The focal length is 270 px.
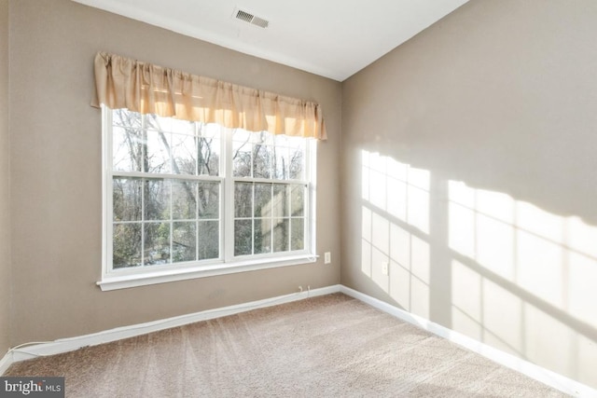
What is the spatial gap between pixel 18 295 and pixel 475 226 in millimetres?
3337

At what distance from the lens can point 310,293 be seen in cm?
318

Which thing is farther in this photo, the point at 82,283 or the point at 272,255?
the point at 272,255

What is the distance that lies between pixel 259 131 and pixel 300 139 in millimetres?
544

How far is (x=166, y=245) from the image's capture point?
8.09 ft

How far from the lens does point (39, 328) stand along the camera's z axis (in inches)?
77.3

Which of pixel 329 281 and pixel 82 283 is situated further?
pixel 329 281

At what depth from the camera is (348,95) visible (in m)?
3.29

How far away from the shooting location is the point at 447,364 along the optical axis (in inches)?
75.0

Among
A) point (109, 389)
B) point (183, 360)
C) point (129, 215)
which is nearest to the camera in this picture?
point (109, 389)

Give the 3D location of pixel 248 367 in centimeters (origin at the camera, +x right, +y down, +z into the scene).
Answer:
(-34, 115, 186)

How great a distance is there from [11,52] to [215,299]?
2.41 meters

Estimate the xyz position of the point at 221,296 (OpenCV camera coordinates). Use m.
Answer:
(-0.74, 0.95, 2.65)

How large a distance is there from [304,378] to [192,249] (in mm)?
1490

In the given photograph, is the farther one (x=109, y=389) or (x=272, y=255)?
(x=272, y=255)

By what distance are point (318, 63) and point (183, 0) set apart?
144cm

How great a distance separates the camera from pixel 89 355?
6.48ft

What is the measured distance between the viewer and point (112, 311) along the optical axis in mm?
2184

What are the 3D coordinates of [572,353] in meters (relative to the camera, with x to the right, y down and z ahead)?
(1.63, 0.92, 1.63)

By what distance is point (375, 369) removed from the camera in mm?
1856

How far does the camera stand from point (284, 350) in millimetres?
2070

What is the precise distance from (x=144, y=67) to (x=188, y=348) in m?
2.27

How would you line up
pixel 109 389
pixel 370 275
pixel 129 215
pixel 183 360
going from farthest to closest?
pixel 370 275
pixel 129 215
pixel 183 360
pixel 109 389
